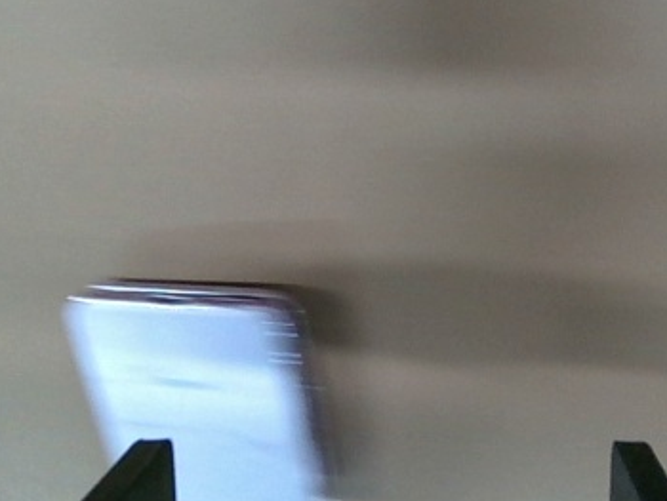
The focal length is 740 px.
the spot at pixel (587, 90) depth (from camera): 7.2 inches
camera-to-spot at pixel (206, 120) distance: 8.8 inches
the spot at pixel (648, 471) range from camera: 5.1 inches
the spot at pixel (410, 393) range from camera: 9.6 inches
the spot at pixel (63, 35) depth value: 8.8 inches
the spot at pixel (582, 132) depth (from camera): 7.4 inches
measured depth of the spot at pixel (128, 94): 8.9 inches
